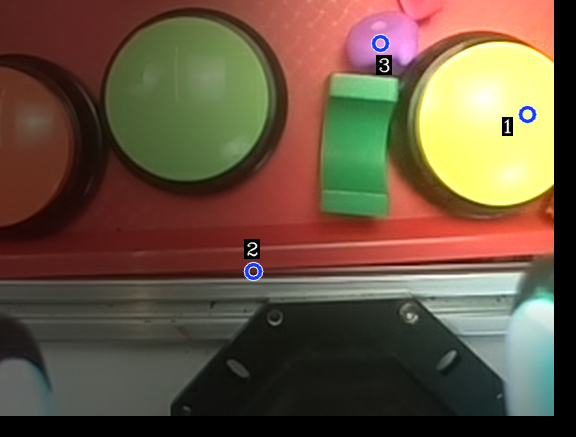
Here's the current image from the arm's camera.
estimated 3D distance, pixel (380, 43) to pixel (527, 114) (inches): 2.8
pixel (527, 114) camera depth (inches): 10.0
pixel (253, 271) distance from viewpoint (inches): 11.4
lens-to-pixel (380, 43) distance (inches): 10.3
